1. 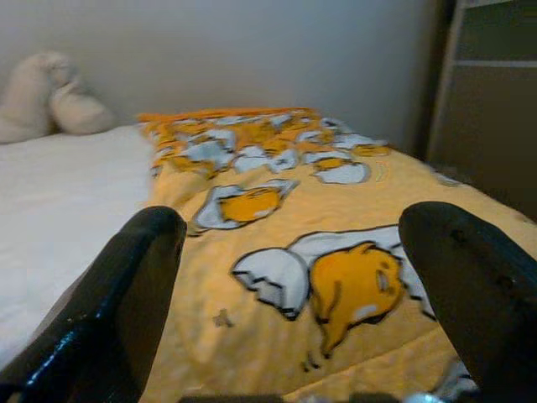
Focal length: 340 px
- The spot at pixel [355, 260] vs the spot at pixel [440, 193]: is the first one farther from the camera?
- no
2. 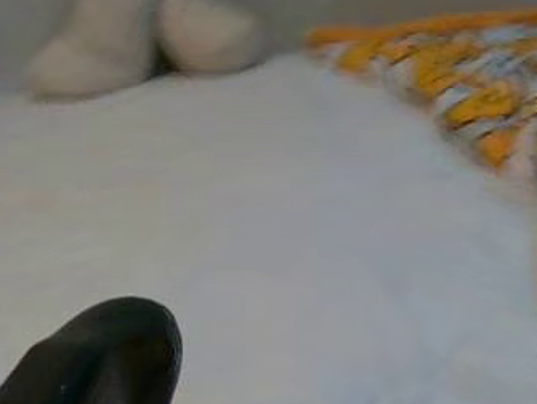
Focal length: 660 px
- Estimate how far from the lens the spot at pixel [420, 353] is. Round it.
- around 44 centimeters
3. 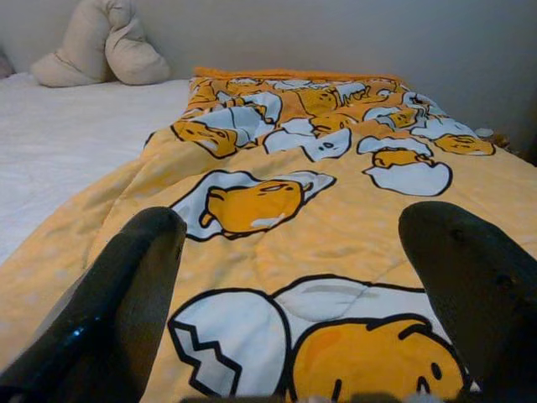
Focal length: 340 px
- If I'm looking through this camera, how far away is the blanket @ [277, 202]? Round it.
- around 45 centimeters
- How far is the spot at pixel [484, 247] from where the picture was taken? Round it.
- around 7 centimeters
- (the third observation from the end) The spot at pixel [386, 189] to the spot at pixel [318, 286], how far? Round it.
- around 30 centimeters
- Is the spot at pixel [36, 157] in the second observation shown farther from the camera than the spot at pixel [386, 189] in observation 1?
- yes
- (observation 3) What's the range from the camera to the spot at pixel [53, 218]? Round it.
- around 36 centimeters
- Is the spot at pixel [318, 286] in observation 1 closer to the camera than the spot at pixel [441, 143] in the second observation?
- yes
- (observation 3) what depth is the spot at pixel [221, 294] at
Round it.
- around 32 centimeters
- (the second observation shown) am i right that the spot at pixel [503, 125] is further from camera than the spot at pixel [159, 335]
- yes
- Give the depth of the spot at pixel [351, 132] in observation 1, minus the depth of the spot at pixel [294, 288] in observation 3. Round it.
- 78 centimeters
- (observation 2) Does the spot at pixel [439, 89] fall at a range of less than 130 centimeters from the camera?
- yes
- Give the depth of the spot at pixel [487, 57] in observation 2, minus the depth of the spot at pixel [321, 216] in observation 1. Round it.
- 53 centimeters
